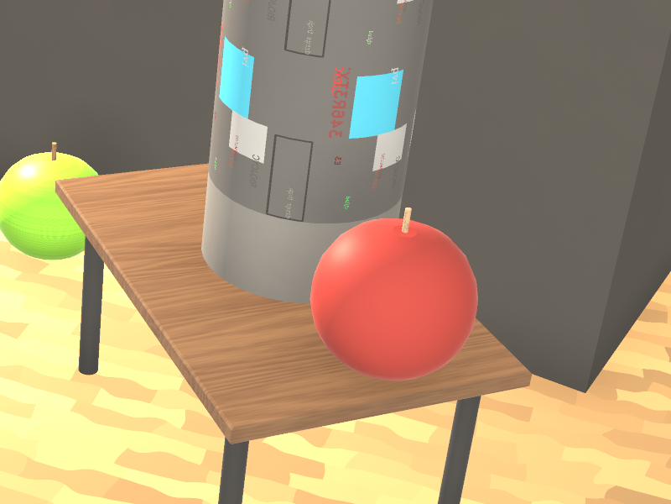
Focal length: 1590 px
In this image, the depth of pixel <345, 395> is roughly 0.64 metres.
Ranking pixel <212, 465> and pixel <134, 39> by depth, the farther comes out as pixel <134, 39>.
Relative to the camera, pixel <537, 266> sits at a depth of 0.83 metres.
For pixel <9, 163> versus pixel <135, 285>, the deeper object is pixel <9, 163>.
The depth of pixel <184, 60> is 0.88 metres.
